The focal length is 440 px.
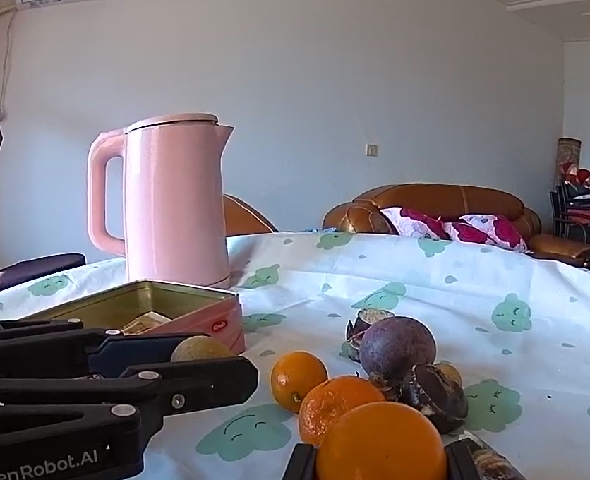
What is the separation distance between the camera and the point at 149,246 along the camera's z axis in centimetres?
52.1

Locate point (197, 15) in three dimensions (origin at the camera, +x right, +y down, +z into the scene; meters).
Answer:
(-0.681, -1.479, 2.505)

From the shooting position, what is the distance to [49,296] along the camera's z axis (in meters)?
0.54

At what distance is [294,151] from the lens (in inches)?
114.23

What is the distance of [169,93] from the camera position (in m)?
2.52

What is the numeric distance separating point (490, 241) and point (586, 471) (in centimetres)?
284.9

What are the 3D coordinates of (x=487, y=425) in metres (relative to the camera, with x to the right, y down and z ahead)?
(0.111, 0.106, 0.218)

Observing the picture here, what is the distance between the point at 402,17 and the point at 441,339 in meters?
3.41

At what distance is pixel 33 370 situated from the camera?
5.79 inches

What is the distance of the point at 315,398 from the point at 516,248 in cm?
307.7

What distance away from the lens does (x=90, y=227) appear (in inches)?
21.56

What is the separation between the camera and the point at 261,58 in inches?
107.23

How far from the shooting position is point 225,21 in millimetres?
2588

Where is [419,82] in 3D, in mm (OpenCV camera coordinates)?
(924, -1310, 3243)

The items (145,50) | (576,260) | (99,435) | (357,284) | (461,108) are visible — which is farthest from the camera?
(461,108)

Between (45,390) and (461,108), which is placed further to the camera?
(461,108)

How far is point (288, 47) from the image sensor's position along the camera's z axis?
278.9 centimetres

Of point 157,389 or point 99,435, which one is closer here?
point 99,435

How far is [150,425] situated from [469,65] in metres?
4.00

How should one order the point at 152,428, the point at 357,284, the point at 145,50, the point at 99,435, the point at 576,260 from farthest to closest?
the point at 576,260, the point at 145,50, the point at 357,284, the point at 152,428, the point at 99,435

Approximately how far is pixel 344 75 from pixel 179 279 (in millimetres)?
2795

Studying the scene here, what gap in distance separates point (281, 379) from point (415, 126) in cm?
331.9

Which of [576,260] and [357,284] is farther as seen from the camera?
[576,260]
